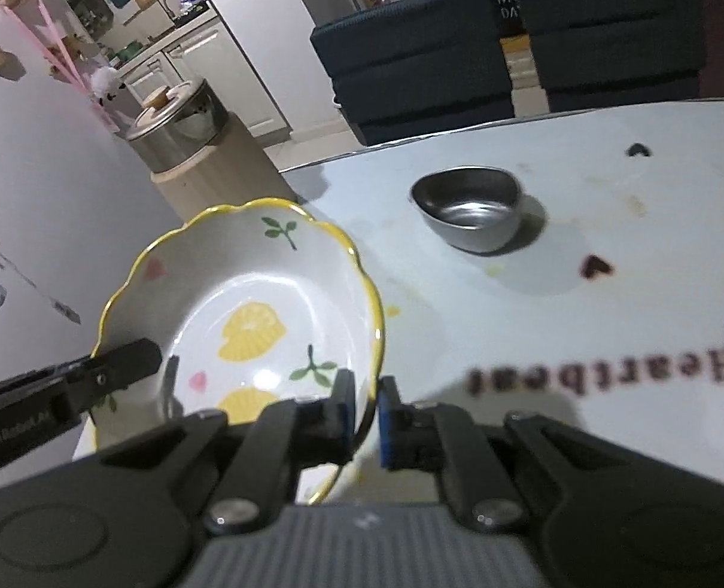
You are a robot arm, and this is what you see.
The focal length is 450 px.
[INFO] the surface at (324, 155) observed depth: 217.4 cm
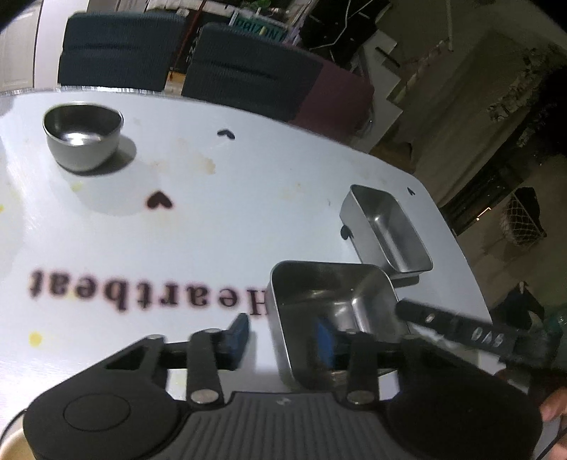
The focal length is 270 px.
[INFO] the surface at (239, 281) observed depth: 23.0 cm
